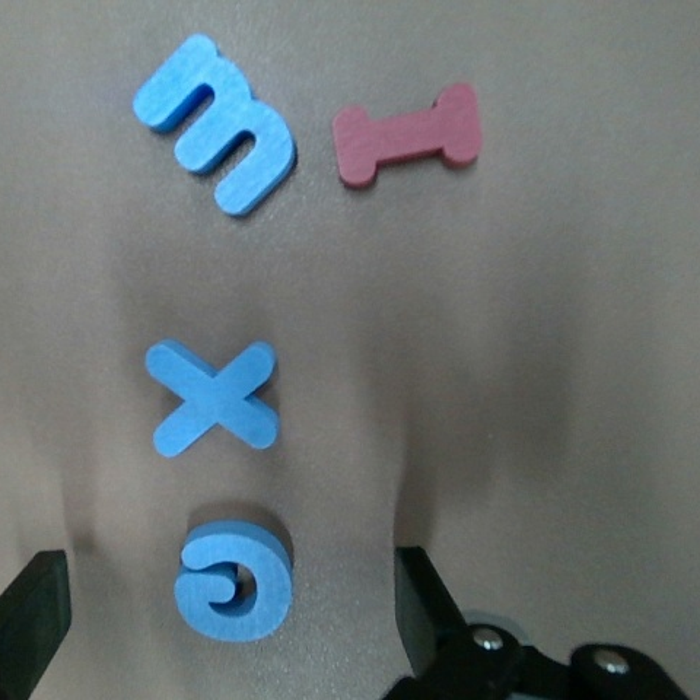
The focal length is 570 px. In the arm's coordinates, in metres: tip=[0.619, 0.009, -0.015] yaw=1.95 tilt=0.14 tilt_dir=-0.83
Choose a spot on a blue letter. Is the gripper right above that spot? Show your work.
Blue letter: pixel (194, 73)
Spot straight below the gripper: (233, 557)
Gap right in the image: about -0.002 m
Gap up in the image: about 0.127 m
Image right, in the arm's axes = (cos(yaw), sin(yaw)) = (cos(1.95), sin(1.95)) = (-0.370, 0.929)
Image up, in the arm's axes = (-sin(yaw), cos(yaw)) = (-0.929, -0.370)
Move = gap right * image right + gap up * image up = -0.002 * (-0.370, 0.929) + 0.127 * (-0.929, -0.370) = (-0.117, -0.049) m
New position = tip + move = (0.619, 0.009) + (-0.117, -0.049) = (0.502, -0.040) m
Distance to move = sqrt((-0.117)^2 + (-0.049)^2) = 0.127 m
Lined up (within 0.02 m)? 0.127 >= 0.02, so no
